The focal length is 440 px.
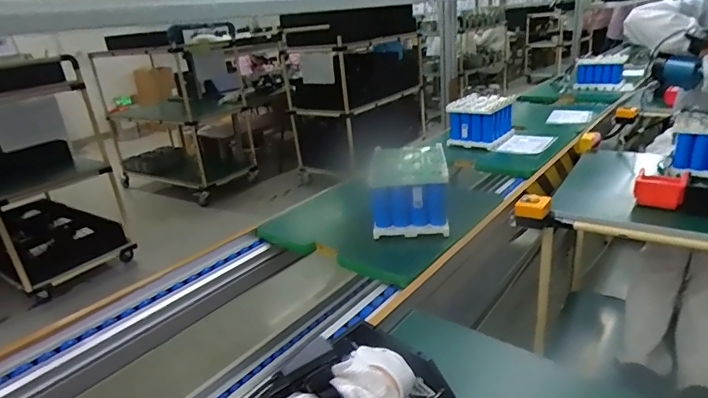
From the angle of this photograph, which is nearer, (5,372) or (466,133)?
(5,372)

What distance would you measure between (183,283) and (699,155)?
1391 mm

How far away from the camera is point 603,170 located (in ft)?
5.005

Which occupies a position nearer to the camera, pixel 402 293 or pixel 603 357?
pixel 402 293

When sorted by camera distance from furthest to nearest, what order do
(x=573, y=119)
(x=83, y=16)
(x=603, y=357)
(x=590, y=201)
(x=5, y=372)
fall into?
(x=573, y=119)
(x=590, y=201)
(x=603, y=357)
(x=5, y=372)
(x=83, y=16)

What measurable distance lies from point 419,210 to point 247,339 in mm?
831

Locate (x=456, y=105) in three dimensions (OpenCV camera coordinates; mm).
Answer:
(366, -335, 1588)

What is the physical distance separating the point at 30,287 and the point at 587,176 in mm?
2721

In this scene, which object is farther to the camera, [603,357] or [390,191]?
[603,357]

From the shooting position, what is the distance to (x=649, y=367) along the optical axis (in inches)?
51.77

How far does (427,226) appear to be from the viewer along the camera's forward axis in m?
1.020

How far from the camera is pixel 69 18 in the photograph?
2.191 ft

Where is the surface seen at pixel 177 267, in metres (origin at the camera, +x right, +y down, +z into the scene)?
(-0.423, 0.164, 1.066)

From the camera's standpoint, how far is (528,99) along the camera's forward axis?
2.203 m

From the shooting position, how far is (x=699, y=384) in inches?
48.00

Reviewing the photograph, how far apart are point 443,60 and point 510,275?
34.53 inches

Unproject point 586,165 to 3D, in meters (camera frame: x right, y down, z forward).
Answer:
(0.813, -0.118, 1.554)

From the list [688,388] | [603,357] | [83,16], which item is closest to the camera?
[83,16]

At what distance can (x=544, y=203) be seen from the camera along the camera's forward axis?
1131 mm

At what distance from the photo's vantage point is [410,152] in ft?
3.753

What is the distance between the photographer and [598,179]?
152.9 centimetres

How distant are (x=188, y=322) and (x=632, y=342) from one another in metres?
1.296

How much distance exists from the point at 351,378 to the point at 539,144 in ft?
4.399
